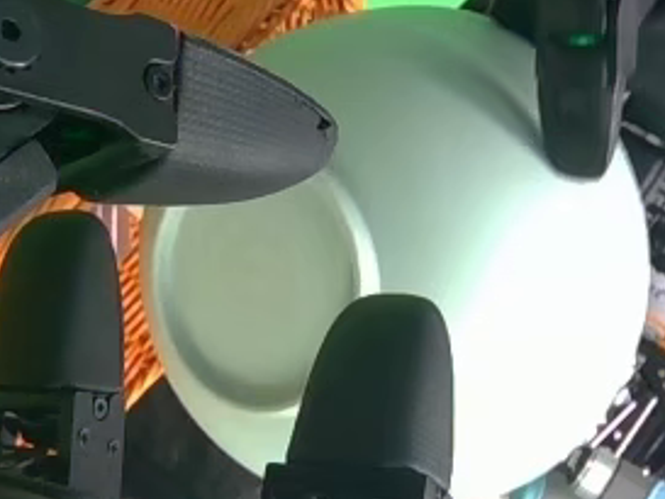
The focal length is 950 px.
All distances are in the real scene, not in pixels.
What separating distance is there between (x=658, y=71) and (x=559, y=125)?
0.071 metres

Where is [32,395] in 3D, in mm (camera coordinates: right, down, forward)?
(-43, 21, 133)

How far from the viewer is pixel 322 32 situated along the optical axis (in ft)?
1.123

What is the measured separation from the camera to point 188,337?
1.101 feet

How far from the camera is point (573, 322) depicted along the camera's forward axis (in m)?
0.320

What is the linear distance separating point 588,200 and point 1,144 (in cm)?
26.2

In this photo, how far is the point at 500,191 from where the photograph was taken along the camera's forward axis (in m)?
0.307

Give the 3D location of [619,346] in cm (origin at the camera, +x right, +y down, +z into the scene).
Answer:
(10.3, 3.5, 33.9)

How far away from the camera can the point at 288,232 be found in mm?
306

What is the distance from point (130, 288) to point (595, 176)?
26.5 centimetres

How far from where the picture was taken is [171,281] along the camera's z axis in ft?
1.107

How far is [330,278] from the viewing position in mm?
300

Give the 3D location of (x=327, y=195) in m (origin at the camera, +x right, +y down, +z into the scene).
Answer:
(-0.002, -0.016, 0.295)

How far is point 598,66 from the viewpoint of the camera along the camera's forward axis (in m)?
0.297

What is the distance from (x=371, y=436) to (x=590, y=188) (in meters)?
0.209

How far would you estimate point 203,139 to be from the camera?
0.320ft
